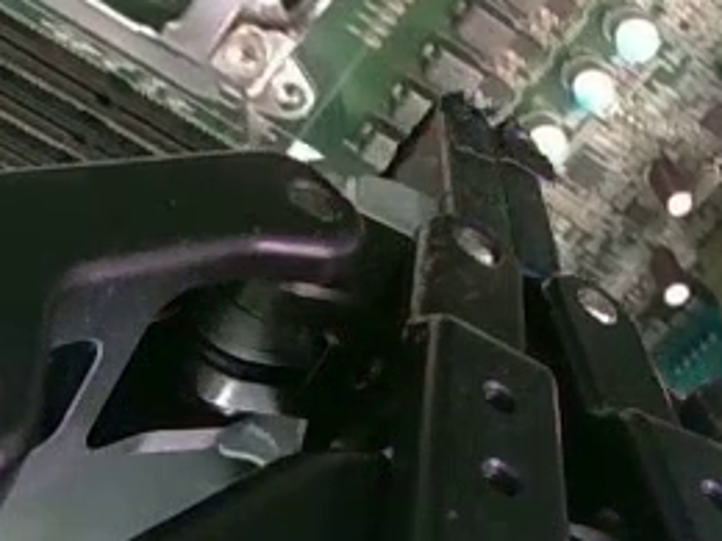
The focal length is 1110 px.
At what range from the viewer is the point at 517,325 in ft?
0.363

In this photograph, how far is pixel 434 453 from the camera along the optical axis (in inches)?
3.20

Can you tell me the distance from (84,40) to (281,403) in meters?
0.122

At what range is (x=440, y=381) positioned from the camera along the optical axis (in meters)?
0.090

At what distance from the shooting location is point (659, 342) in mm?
246

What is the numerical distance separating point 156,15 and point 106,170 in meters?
0.111

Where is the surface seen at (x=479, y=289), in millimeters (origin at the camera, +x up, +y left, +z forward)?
(-2, -12, 113)

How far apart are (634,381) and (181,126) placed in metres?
0.128

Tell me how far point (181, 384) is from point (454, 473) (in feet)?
0.123

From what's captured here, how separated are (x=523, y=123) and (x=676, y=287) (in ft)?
0.153

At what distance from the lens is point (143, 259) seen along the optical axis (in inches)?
3.62

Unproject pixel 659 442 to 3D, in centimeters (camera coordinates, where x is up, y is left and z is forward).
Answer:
(-1.5, -2.6, 9.7)

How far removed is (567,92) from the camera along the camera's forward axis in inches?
8.37

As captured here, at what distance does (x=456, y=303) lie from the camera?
10.8cm

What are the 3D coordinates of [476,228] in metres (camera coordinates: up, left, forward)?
(0.005, -0.013, 0.126)

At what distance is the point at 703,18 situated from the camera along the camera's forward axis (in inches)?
8.06

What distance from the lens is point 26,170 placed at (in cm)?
9.3

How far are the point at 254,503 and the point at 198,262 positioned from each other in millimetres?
26
